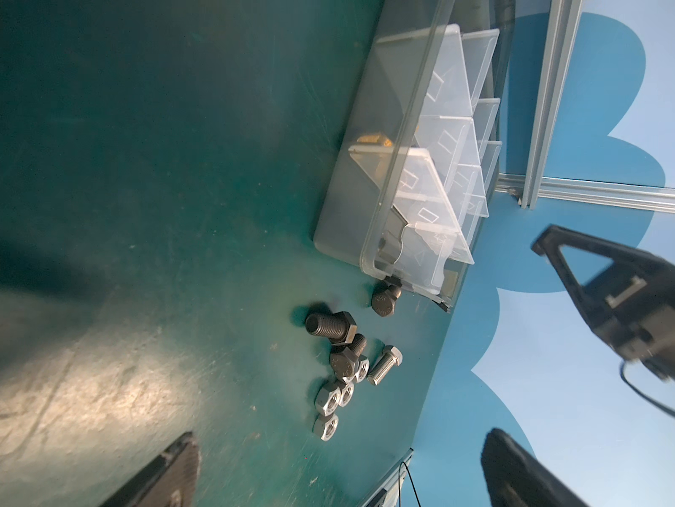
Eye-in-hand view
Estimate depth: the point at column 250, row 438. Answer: 0.188 m, roughly.
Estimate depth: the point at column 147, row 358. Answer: 0.121 m, roughly.
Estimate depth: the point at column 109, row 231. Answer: 0.099 m, roughly.
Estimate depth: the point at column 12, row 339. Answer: 0.086 m, roughly.
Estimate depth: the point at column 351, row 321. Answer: 0.229 m, roughly.
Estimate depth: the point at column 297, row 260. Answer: 0.182 m, roughly.
